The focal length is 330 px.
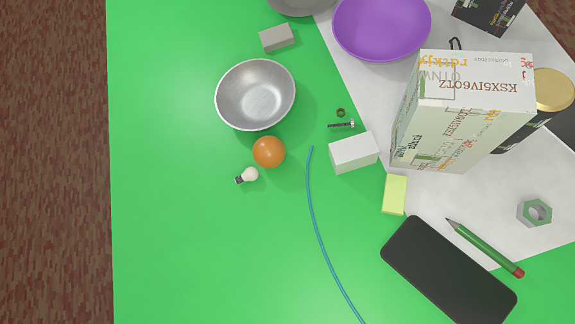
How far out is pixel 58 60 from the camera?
4.985ft

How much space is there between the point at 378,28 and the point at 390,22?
24 millimetres

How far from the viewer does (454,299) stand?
39.9cm

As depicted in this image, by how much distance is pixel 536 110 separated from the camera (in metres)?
0.28

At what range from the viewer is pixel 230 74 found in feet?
1.74

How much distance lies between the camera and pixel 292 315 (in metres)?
0.43

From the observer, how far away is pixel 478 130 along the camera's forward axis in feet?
1.08

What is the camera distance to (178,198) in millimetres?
504

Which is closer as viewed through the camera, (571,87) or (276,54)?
(571,87)

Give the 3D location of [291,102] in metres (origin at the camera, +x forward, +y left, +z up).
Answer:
(0.492, -0.006, 0.090)

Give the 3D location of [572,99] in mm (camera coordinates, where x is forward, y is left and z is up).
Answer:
(335, -293, 64)

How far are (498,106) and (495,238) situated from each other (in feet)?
0.70

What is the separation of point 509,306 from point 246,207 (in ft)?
1.16

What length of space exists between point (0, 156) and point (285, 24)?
147.9 cm

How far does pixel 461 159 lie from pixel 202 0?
54.1cm

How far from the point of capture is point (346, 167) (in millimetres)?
459

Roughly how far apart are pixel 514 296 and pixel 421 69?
29.8cm

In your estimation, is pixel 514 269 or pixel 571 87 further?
pixel 514 269

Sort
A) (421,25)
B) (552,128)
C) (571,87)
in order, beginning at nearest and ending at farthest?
(571,87) → (552,128) → (421,25)

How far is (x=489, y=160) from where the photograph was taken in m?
0.46

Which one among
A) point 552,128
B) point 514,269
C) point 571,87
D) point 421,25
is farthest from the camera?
point 421,25

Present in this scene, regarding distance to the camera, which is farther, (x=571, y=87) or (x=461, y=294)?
(x=461, y=294)

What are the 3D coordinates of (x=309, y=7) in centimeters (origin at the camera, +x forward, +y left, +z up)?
(58.2, -3.9, 27.5)
